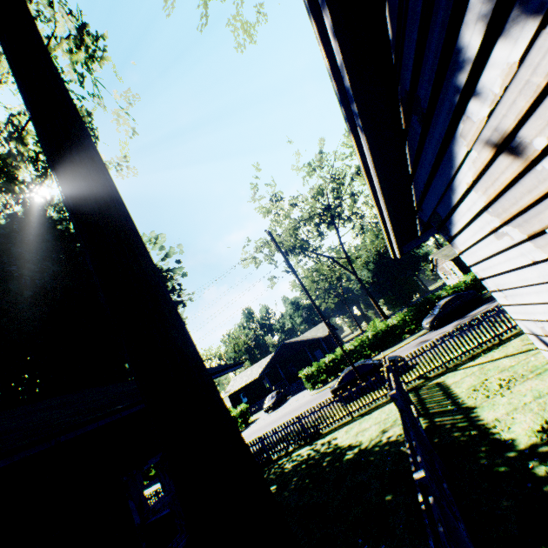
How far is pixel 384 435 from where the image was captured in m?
9.86

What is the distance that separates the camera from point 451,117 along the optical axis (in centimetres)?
251

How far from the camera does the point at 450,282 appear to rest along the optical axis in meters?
45.5

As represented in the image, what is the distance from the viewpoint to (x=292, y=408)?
2666cm

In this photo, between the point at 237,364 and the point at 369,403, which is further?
the point at 369,403

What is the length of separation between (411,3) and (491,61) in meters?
0.81

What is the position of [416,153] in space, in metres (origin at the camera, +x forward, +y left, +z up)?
(3.50, -1.80, 1.52)

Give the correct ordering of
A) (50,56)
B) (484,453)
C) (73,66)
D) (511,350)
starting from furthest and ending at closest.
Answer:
(511,350) > (73,66) > (484,453) > (50,56)

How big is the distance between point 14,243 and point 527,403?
61.1 feet

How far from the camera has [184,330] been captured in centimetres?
372

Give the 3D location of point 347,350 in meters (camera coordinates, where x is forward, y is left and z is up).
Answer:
(29.73, -7.92, -8.15)

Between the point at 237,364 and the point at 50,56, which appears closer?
the point at 50,56

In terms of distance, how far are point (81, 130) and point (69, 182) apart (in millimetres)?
1072

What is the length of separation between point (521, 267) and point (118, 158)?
12603mm

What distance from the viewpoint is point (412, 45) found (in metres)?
2.38

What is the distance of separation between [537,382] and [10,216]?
63.1ft

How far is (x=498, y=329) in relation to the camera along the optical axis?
13.4 meters

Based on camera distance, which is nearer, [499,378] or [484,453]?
[484,453]

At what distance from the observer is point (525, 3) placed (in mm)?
1449

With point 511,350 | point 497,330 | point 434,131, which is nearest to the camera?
point 434,131

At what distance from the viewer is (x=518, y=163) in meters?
2.15

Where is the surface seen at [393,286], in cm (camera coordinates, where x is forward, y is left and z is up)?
(6542, -2831, -301)

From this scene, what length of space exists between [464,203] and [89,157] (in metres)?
5.14
